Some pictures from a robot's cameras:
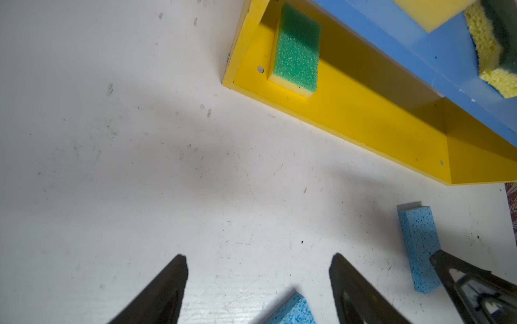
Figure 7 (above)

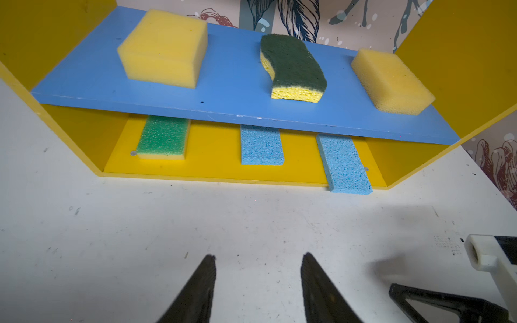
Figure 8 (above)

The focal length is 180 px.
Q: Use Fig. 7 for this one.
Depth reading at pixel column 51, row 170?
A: roughly 15.6 centimeters
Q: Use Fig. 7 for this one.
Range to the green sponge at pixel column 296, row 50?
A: roughly 25.1 centimeters
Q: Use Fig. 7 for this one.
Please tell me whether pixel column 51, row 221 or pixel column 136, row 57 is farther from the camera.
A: pixel column 136, row 57
